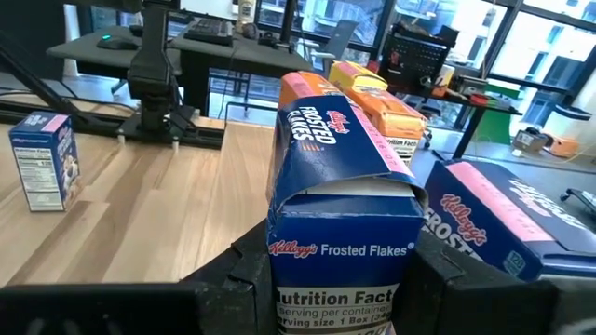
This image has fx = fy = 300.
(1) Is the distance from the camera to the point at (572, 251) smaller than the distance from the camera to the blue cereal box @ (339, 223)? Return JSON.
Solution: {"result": false}
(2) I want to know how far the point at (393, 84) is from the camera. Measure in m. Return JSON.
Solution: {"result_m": 2.21}
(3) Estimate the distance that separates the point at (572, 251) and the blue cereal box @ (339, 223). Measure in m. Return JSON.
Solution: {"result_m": 0.09}
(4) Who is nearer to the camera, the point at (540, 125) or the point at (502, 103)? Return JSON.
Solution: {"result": "point at (502, 103)"}
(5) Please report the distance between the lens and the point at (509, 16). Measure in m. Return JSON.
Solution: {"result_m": 3.59}
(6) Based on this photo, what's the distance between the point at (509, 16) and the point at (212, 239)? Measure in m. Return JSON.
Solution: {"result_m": 4.62}
